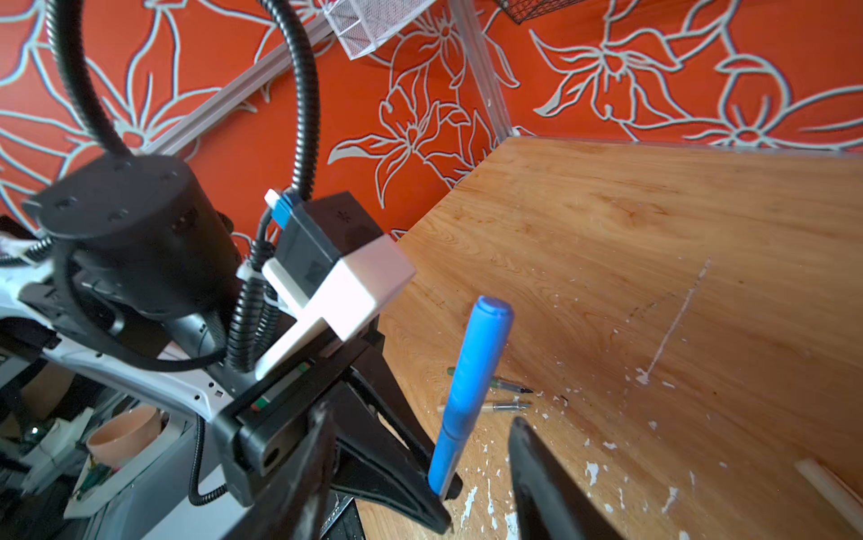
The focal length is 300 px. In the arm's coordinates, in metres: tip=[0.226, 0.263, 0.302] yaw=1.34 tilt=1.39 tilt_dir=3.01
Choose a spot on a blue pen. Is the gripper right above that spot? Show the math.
Blue pen: pixel (451, 439)
Where the gripper would land: below the picture
Gap right in the picture ≈ -0.001 m
Gap up in the picture ≈ 0.008 m
Picture right, in the arm's axes = (cos(yaw), sin(yaw)) = (cos(1.34), sin(1.34)) = (0.229, 0.973)
Picture up, in the arm's axes = (-sin(yaw), cos(yaw)) = (-0.973, 0.229)
Move = gap right · picture right + gap up · picture up = -0.001 · (0.229, 0.973) + 0.008 · (-0.973, 0.229) = (-0.008, 0.001) m
New position = tip + move = (0.226, 0.263) + (-0.008, 0.001) = (0.218, 0.264) m
Distance to move = √((-0.008)² + 0.001²) = 0.008 m
Lined up (within 0.02 m)? 0.008 < 0.02, so yes
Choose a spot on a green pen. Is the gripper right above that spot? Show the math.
Green pen: pixel (508, 385)
Where the gripper would land: below the picture
Gap right in the picture ≈ -0.025 m
Gap up in the picture ≈ 0.164 m
Picture right, in the arm's axes = (cos(yaw), sin(yaw)) = (cos(1.34), sin(1.34)) = (0.229, 0.973)
Picture up, in the arm's axes = (-sin(yaw), cos(yaw)) = (-0.973, 0.229)
Move = gap right · picture right + gap up · picture up = -0.025 · (0.229, 0.973) + 0.164 · (-0.973, 0.229) = (-0.165, 0.013) m
New position = tip + move = (0.226, 0.263) + (-0.165, 0.013) = (0.061, 0.276) m
Distance to move = √((-0.165)² + 0.013²) = 0.166 m
Lined up (within 0.02 m)? 0.166 ≥ 0.02, so no
